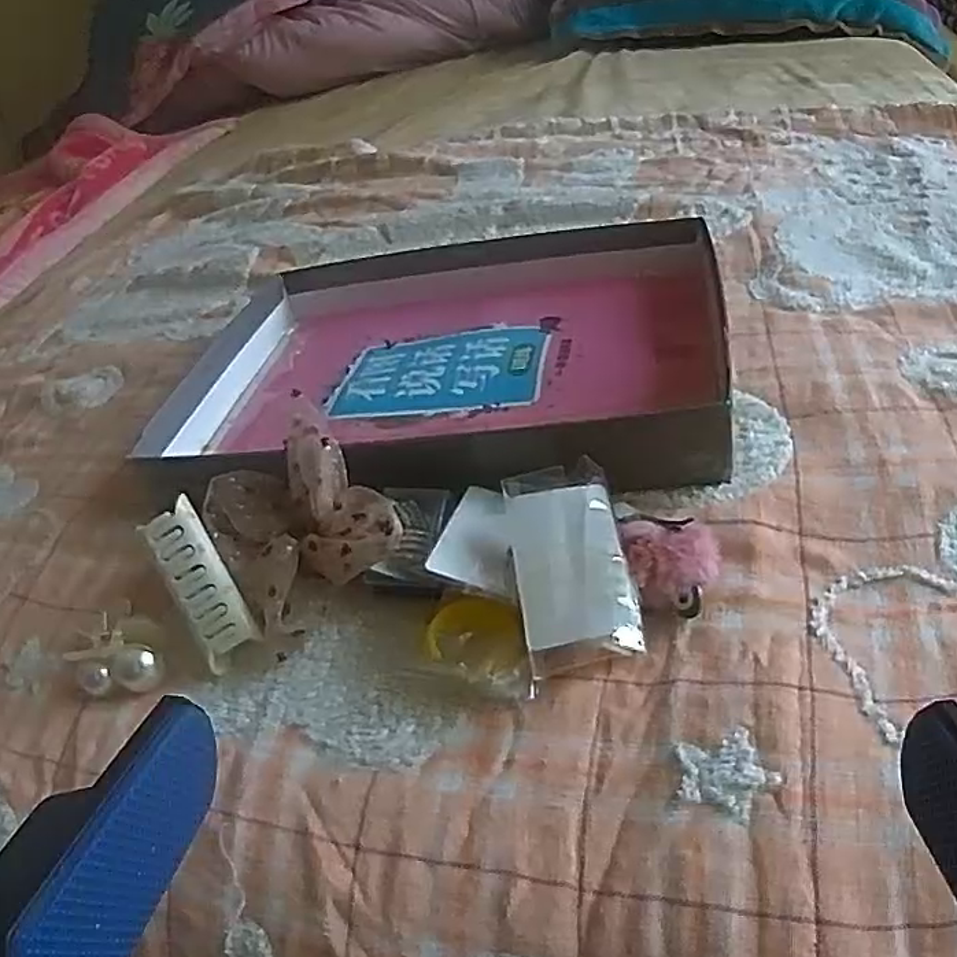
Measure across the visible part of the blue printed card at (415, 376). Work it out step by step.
Real span ≈ 12.4 cm
Endpoints: (338, 385), (546, 362)
Apparent span = sqrt((546 - 338)^2 + (385 - 362)^2) = 209 px
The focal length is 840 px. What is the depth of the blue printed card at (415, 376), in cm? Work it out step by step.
Depth = focal length * real span / apparent span = 840 * 12.4 / 209 = 49.8 cm
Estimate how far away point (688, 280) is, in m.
0.526
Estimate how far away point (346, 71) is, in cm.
136.0
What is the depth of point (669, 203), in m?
0.645
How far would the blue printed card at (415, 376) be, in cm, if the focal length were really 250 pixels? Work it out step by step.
Depth = focal length * real span / apparent span = 250 * 12.4 / 209 = 14.8 cm
